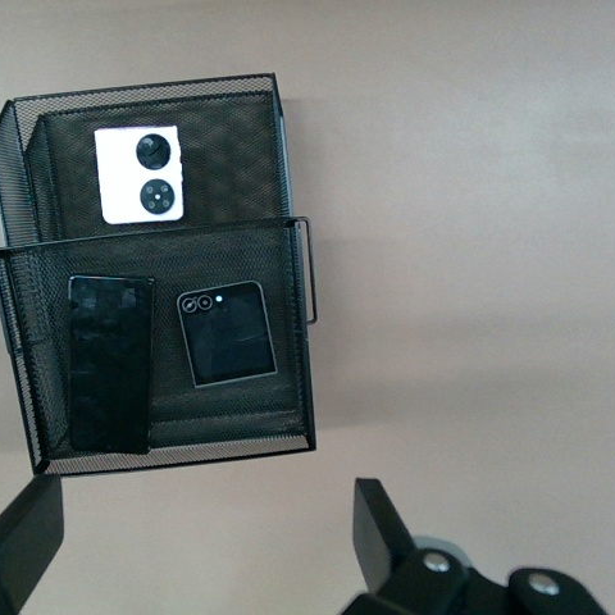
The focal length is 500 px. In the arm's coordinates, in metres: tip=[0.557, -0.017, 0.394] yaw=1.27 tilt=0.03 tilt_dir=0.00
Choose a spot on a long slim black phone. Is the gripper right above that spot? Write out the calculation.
Long slim black phone: at (112, 308)
Spot straight below the gripper: (227, 337)
Gap right in the image ≈ -0.095 m
Gap up in the image ≈ 0.027 m
Image right, in the arm's axes = (cos(yaw), sin(yaw)) = (cos(1.27), sin(1.27)) = (0.296, 0.955)
Image up, in the arm's axes = (-sin(yaw), cos(yaw)) = (-0.955, 0.296)
Move = gap right × image right + gap up × image up = -0.095 × (0.296, 0.955) + 0.027 × (-0.955, 0.296) = (-0.054, -0.083) m
New position = tip + move = (0.557, -0.017) + (-0.054, -0.083) = (0.503, -0.100) m
Length of the move = √((-0.054)² + (-0.083)²) = 0.099 m
Lined up (within 0.02 m)? 0.099 ≥ 0.02, so no
